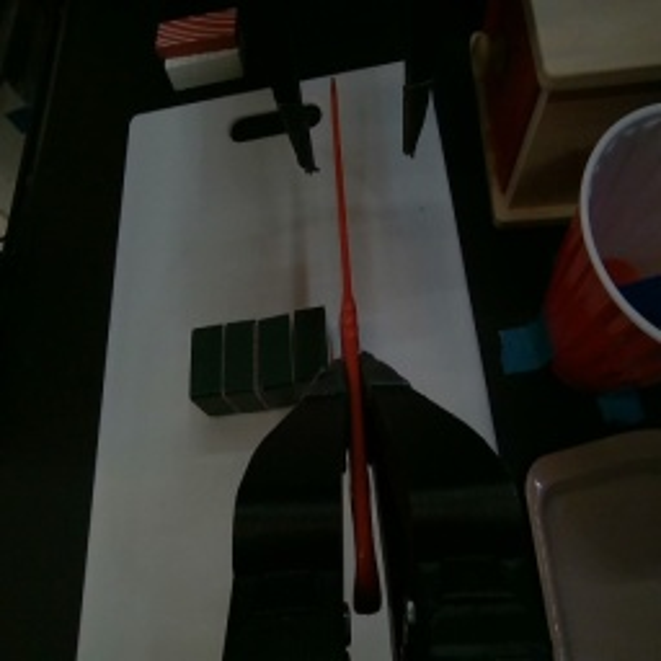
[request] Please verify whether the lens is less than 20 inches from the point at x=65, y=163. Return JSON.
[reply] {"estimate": true}
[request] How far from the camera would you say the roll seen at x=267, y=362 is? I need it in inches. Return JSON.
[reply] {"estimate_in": 9.6}
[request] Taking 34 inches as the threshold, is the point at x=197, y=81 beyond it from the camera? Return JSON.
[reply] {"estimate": false}
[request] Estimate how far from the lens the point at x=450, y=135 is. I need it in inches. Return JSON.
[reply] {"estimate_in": 13.1}
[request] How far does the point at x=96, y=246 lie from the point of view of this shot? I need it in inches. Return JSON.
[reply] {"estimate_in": 13.1}
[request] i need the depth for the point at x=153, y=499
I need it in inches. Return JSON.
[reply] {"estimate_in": 10.4}
